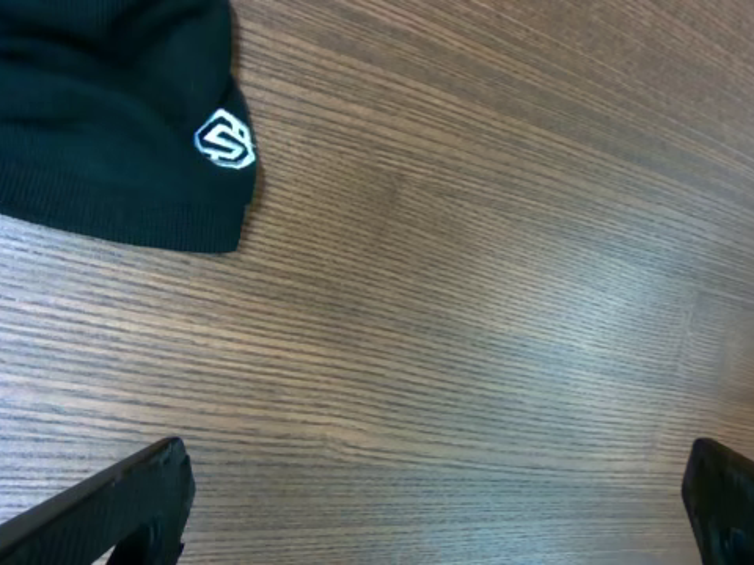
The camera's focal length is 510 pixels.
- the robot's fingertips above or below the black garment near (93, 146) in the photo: below
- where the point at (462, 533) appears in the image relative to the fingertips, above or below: below
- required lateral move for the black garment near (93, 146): left
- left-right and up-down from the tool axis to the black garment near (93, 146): left: 8.8 cm, up: 4.7 cm
